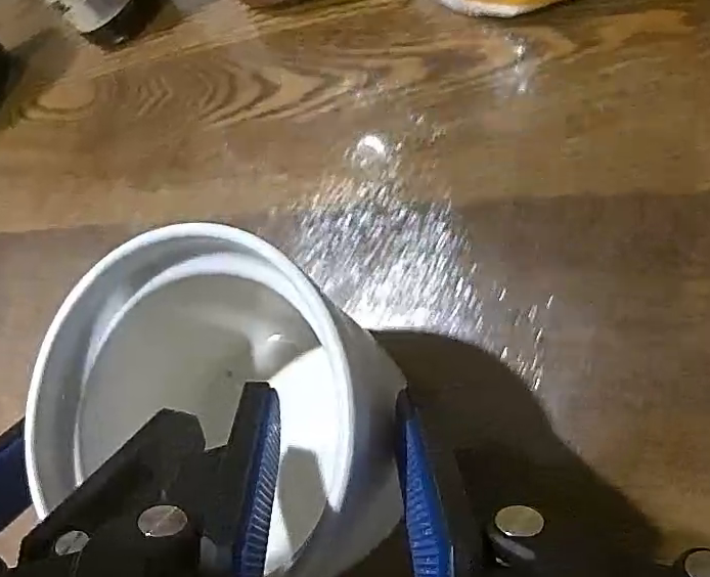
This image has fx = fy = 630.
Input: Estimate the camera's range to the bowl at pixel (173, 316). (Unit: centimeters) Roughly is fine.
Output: roughly 15 centimetres
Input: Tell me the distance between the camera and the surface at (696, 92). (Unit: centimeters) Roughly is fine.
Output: roughly 16 centimetres
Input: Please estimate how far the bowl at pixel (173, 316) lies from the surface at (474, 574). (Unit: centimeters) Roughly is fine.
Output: roughly 10 centimetres
